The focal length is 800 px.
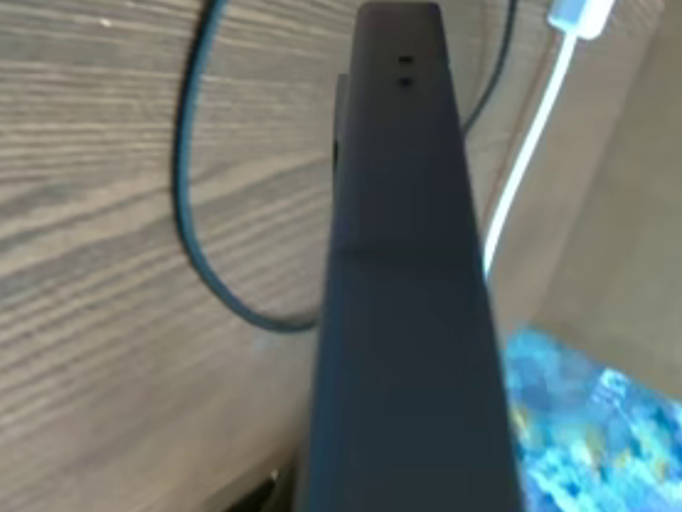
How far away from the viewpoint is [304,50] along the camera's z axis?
0.971ft

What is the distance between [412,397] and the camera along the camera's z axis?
0.070 metres

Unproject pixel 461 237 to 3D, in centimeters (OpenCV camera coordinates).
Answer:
(1.3, -0.2, 8.6)

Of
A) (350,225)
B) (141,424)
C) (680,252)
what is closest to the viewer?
(350,225)

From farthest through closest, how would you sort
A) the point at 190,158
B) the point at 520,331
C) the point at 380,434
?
the point at 520,331 > the point at 190,158 > the point at 380,434

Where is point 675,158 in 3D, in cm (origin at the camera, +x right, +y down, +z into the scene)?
(38.0, -11.0, 87.8)

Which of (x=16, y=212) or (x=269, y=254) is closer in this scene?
(x=16, y=212)

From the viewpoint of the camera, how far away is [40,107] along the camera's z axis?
20.8cm

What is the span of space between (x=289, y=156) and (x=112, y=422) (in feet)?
0.394

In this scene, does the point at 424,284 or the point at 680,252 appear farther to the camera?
the point at 680,252

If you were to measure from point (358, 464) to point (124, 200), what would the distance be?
20.2cm

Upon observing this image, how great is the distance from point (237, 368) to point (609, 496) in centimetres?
77.9

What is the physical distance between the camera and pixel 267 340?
381 millimetres

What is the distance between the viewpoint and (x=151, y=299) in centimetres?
28.7

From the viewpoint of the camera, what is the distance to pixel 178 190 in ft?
0.886

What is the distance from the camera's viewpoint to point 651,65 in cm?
87.1

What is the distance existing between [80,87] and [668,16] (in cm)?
80.2

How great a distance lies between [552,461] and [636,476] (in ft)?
0.344

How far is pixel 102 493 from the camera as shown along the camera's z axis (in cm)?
32.1

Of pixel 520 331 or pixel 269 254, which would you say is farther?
pixel 520 331

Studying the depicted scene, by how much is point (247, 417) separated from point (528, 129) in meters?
0.311

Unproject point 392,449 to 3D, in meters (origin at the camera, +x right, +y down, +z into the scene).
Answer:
(0.004, 0.016, 0.066)

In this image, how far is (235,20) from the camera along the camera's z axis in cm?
25.6
